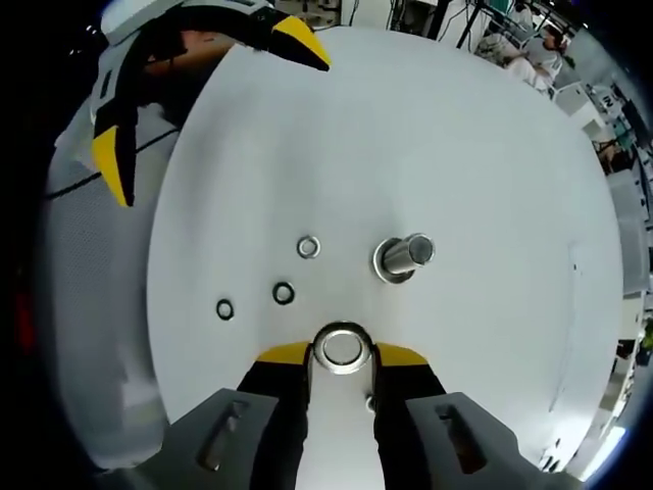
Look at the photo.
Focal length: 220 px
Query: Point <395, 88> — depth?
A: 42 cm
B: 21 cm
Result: B
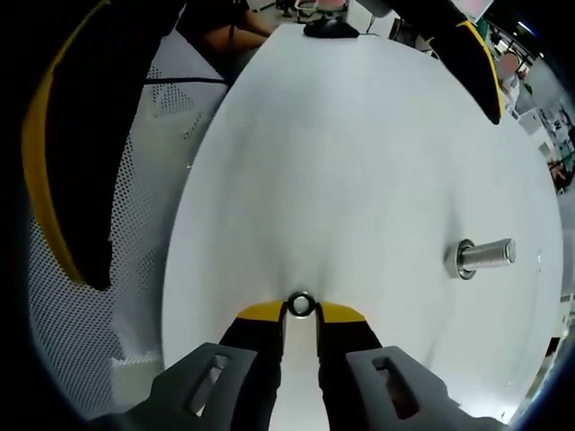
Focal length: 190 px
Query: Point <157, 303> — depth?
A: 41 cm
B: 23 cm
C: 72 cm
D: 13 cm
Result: D
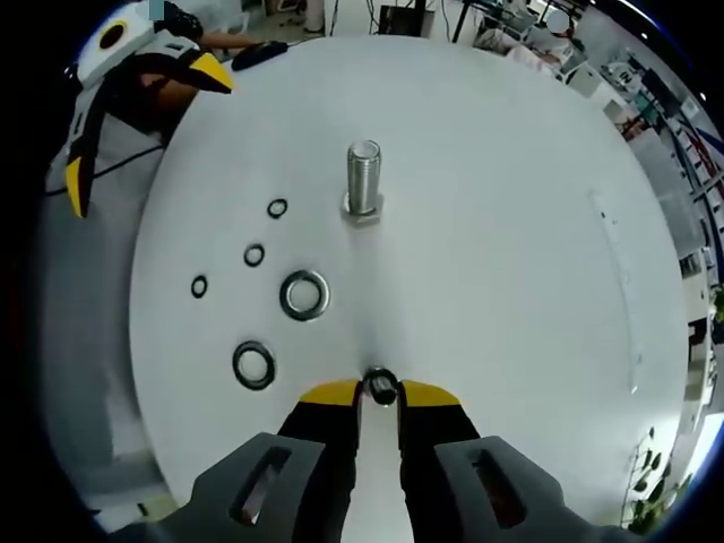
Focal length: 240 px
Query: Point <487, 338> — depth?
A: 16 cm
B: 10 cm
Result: A
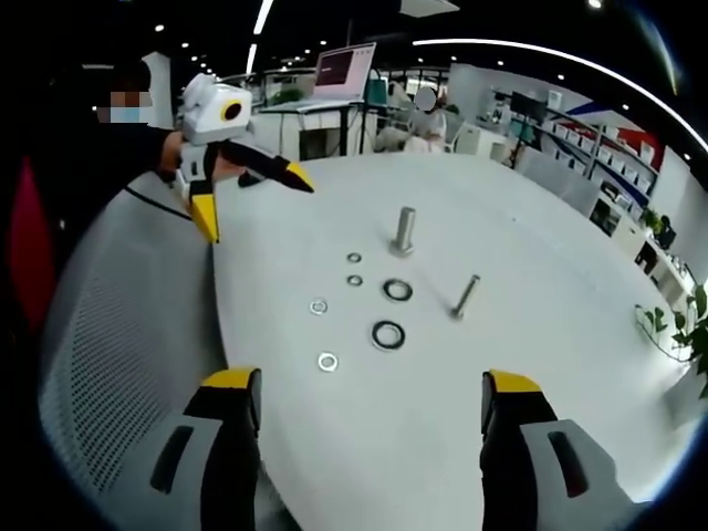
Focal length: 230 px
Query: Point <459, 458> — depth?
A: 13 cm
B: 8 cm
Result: A
